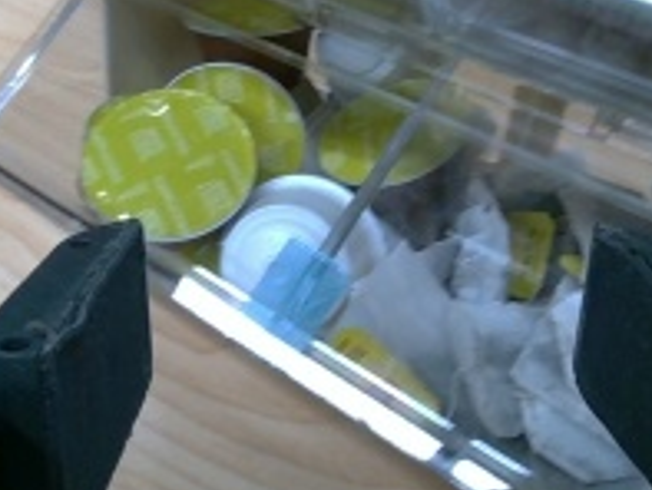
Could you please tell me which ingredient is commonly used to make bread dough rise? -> Yeast
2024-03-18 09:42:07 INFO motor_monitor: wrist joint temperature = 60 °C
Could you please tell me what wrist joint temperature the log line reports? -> The log line reports a wrist joint temperature of 60 °C.
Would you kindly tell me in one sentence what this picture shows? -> It shows a see-through container on a wooden-looking surface, holding round pieces with green patterned tops and crumpled white material, with dark gripper fingers on either side.
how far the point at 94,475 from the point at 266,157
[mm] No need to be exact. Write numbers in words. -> one hundred sixty-five millimetres
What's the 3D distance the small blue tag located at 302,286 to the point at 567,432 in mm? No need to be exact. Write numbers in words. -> seventy-four millimetres
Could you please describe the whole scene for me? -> A clear plastic container sits on a light wood-grain surface, seen between two dark gripper fingers. Inside it are round items with yellow-green patterned lids, a white round item, and some crumpled white packets or paper with yellow parts. A thin grey stick with a translucent blue end lies across the container.
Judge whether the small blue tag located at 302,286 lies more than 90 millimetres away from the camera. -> yep
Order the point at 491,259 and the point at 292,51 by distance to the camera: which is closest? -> the point at 491,259
